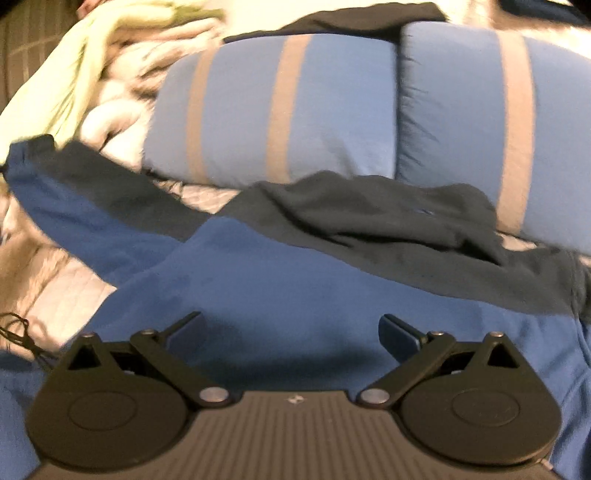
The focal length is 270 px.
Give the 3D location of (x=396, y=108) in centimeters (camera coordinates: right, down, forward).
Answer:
(16.2, -22.2, 37.7)

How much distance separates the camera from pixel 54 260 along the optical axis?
37.4cm

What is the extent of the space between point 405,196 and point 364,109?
0.17 metres

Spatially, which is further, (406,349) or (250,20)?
(250,20)

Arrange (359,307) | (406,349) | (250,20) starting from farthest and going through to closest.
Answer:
(250,20) → (359,307) → (406,349)

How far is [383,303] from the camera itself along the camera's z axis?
224mm

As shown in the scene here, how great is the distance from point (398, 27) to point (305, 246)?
41.0 cm

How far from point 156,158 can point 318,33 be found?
1.485 feet

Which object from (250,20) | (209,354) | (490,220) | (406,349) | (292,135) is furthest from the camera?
(250,20)

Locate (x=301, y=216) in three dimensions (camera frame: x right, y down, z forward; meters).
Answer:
(0.009, -0.038, 0.320)

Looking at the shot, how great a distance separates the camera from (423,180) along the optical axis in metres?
0.36

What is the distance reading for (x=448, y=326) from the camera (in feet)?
0.64

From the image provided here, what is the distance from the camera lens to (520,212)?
0.941 ft

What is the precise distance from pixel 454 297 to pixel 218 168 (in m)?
0.47

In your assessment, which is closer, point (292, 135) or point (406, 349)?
point (406, 349)

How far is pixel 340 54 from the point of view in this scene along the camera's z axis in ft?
1.25

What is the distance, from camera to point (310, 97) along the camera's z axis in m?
0.41

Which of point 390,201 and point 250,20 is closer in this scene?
point 390,201

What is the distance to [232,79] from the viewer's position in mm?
454

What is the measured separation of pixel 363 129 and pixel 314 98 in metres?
0.10

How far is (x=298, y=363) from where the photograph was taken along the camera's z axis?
18.4cm

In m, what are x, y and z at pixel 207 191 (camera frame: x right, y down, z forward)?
(-0.178, -0.121, 0.551)

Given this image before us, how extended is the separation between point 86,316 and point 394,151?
476mm
